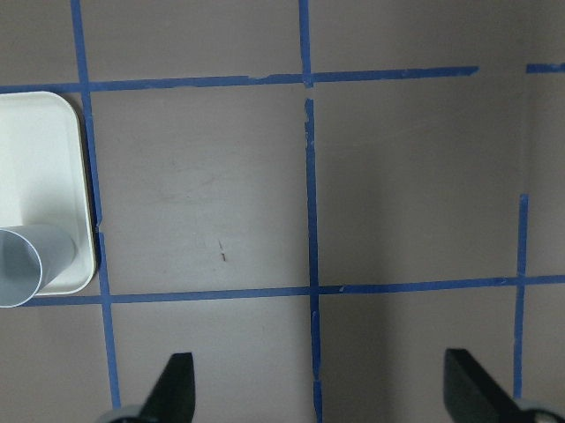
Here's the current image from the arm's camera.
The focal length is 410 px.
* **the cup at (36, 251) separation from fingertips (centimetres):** 32.8
